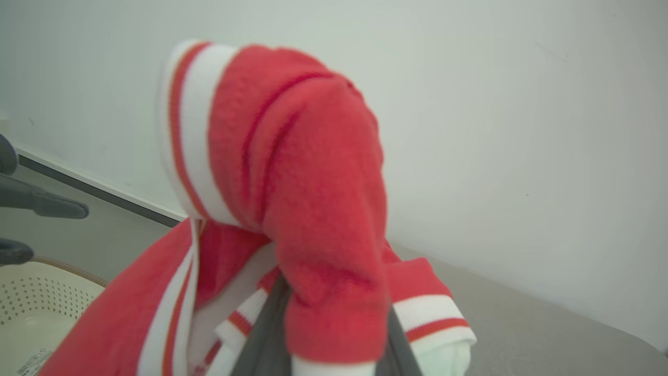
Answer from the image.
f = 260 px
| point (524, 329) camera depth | 0.469 metres. |
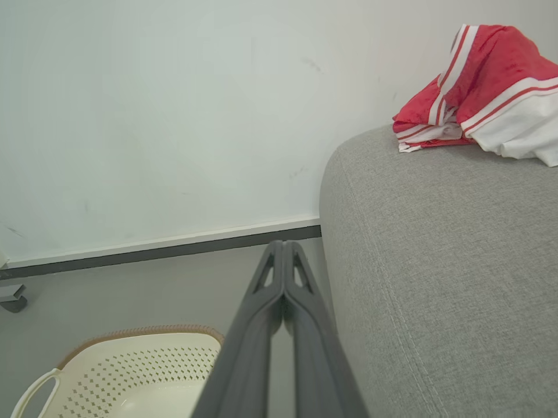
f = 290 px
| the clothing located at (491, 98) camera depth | 0.282 metres. |
